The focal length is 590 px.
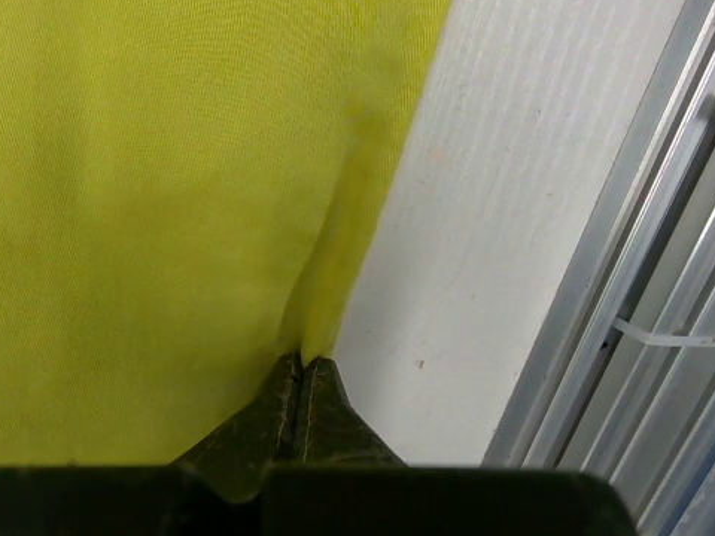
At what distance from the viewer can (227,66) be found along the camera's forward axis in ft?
0.38

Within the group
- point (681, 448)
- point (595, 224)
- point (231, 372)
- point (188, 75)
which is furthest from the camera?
point (681, 448)

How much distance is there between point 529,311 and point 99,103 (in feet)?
0.41

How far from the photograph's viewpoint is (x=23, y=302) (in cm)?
12.1

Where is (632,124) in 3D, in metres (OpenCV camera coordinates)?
(0.076, -0.040, 0.168)

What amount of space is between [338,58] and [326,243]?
41 millimetres

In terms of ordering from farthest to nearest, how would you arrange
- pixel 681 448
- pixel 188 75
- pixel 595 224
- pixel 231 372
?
pixel 681 448 > pixel 595 224 > pixel 231 372 > pixel 188 75

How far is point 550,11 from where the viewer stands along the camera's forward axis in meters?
0.14

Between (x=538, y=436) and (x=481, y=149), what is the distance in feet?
0.39

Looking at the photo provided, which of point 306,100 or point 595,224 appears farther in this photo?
point 595,224

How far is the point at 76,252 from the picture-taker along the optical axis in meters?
0.12

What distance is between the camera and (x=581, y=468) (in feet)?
0.71

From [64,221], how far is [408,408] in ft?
0.34

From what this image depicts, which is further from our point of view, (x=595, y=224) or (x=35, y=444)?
(x=595, y=224)

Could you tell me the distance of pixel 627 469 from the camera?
0.22 m

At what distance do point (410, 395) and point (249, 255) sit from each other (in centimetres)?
6.7

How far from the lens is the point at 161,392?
0.454 ft

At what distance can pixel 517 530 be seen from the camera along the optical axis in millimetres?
31

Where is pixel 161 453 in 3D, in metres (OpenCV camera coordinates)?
(-0.050, 0.047, 0.144)

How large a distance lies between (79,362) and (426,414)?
0.319ft

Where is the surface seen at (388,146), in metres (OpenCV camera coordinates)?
(0.007, -0.027, 0.135)

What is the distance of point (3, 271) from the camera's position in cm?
11.7

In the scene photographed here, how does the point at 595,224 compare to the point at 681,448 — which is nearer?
the point at 595,224
